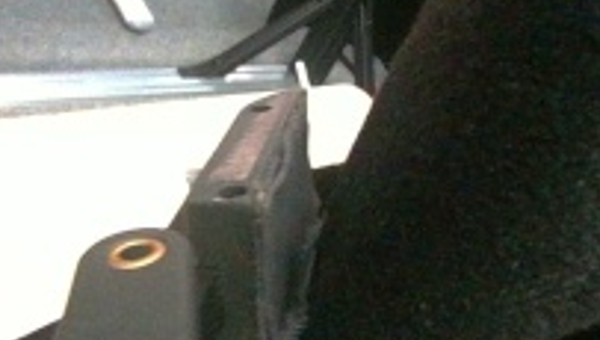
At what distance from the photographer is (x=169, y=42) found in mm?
1639

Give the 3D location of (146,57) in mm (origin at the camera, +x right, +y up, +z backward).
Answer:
(-356, 267, -1562)

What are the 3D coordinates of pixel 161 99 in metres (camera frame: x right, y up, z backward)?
(-0.291, 0.154, -1.417)

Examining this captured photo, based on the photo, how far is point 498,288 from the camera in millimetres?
84

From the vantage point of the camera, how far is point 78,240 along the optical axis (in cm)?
43.9

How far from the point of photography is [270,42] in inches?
61.31

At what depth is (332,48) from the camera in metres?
1.634

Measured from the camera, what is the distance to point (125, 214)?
0.470 meters

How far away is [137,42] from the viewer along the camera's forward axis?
5.187 feet

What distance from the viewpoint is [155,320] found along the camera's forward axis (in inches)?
2.54

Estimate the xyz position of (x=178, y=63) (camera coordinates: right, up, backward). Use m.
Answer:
(-0.288, 0.260, -1.597)

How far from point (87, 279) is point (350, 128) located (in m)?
0.600

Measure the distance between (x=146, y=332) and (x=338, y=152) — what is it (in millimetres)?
567

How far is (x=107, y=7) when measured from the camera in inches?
64.01
